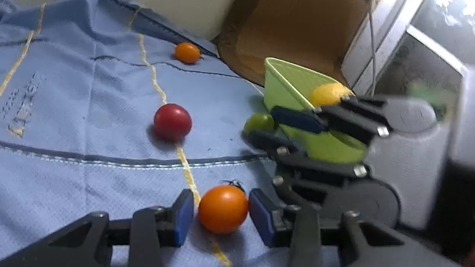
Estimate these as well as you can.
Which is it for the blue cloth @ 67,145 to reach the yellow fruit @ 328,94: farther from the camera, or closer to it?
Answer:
farther
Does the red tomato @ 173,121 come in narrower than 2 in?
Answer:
yes
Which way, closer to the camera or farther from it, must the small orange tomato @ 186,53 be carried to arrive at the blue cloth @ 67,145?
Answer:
closer
